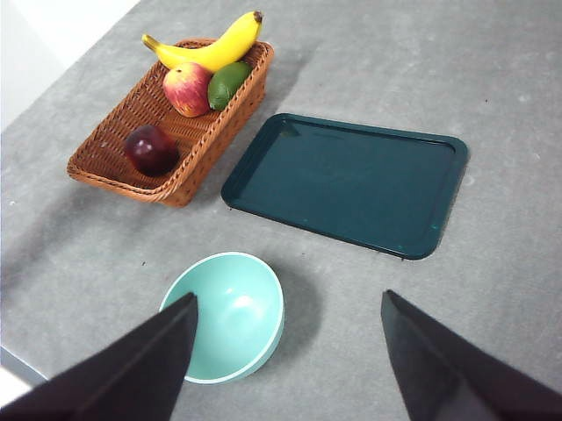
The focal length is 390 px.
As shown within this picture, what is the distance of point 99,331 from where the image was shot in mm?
440

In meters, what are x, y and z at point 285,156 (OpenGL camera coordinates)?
(-0.003, 0.069, -0.513)

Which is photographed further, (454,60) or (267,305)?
(454,60)

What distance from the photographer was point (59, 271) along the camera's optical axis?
50.7cm

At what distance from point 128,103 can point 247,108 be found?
0.176 metres

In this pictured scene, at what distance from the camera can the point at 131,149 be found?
51.4cm

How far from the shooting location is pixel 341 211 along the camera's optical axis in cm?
44.1

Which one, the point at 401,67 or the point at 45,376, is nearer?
the point at 45,376

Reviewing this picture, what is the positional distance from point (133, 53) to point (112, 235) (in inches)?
17.66

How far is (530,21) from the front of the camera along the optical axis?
53.9 cm

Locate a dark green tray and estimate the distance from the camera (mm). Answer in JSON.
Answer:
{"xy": [347, 180], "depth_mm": 464}

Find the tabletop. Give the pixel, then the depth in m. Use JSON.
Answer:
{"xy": [492, 290], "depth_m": 0.354}

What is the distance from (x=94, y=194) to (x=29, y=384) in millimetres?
259

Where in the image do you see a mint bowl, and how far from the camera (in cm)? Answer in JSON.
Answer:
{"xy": [226, 317], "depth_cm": 40.7}

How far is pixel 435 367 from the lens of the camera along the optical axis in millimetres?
85

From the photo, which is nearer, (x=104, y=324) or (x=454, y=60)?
(x=104, y=324)

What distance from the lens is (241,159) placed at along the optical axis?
528mm

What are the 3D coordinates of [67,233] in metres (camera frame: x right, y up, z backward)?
(-0.302, -0.033, -0.544)

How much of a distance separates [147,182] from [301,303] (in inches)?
11.25

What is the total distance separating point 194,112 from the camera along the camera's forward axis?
574 millimetres
